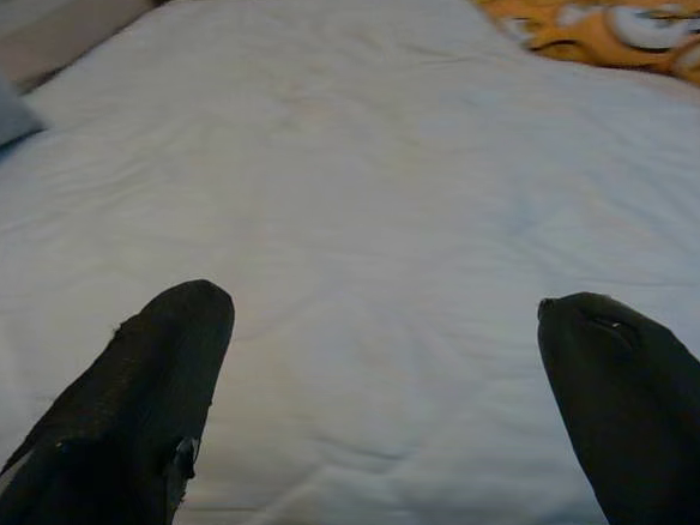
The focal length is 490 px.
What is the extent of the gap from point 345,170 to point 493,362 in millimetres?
259

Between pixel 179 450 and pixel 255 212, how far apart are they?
0.391m

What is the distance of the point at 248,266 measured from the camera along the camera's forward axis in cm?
39.3

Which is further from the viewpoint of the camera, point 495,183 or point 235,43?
point 235,43

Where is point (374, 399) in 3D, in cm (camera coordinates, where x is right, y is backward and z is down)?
(1.6, -30.6, 8.8)

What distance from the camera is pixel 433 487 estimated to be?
289mm

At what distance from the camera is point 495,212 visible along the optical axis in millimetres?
423

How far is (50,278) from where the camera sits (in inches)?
15.71

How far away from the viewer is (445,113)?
1.903 feet

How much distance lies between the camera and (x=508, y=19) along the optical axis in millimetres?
828

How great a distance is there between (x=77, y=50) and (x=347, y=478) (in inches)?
34.06

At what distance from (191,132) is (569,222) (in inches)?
17.31

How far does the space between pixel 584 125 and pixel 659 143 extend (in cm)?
7.6

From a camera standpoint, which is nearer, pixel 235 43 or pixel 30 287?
pixel 30 287

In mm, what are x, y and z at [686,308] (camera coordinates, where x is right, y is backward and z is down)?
(228, -328, 31)

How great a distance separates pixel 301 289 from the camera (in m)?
0.369

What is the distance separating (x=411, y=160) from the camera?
0.502 m

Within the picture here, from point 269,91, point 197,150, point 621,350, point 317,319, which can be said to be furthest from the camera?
point 269,91

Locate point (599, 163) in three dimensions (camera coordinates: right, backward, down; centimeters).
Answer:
(24.0, -46.8, -9.5)

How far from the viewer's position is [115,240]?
433 mm

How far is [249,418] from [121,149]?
411 millimetres

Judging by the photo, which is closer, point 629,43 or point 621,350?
point 621,350

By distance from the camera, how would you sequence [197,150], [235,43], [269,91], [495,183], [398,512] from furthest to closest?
[235,43], [269,91], [197,150], [495,183], [398,512]
